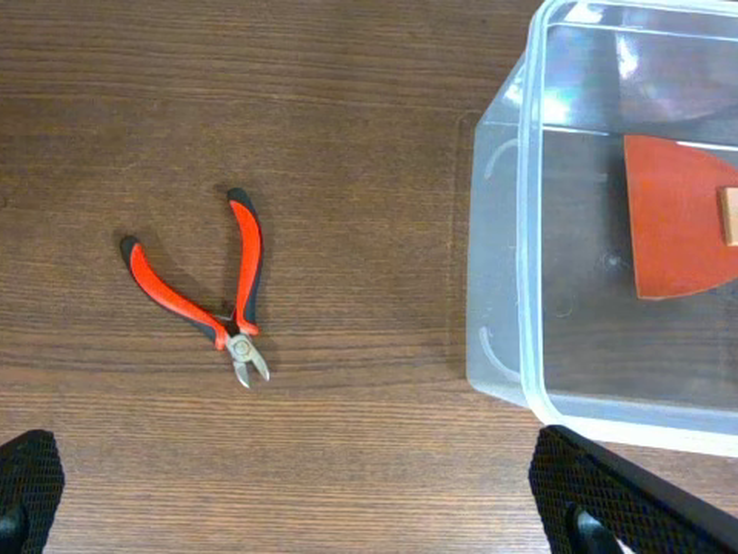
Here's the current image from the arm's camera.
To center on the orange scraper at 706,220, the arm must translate right.
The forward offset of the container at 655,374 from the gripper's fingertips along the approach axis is 6.3 inches.
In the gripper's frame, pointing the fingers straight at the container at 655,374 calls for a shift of 8.0 inches to the right and 4.0 inches down.
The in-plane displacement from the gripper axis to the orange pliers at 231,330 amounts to 1.5 inches to the left and 2.9 inches down.
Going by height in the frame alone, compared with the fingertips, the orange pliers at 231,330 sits higher.
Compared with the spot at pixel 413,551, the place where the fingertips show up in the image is higher.
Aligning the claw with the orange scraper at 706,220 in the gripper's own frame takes 9.6 inches to the right and 1.1 inches down.
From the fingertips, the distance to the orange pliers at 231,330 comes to 7.2 inches.
